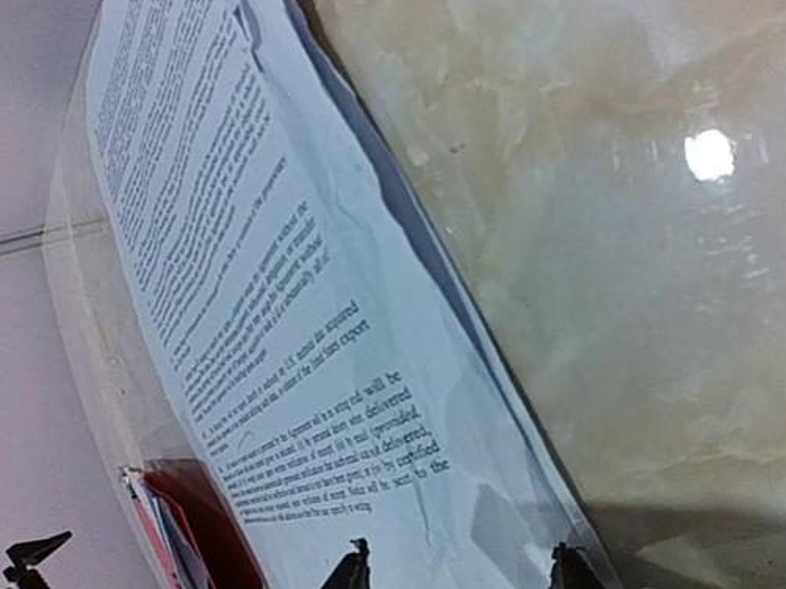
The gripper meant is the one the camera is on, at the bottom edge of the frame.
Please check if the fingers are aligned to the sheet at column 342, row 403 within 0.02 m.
no
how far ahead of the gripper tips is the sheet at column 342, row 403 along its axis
0.049 m
